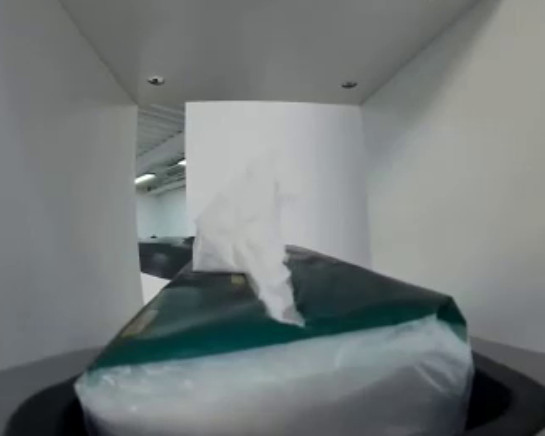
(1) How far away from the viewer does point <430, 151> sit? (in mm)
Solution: roughly 178 mm
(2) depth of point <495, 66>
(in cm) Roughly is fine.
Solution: roughly 11 cm
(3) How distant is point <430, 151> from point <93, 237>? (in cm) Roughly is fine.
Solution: roughly 26 cm
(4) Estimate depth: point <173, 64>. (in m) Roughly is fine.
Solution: roughly 0.18 m
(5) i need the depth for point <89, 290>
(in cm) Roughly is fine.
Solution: roughly 14 cm
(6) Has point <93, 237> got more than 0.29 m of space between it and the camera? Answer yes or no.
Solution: no
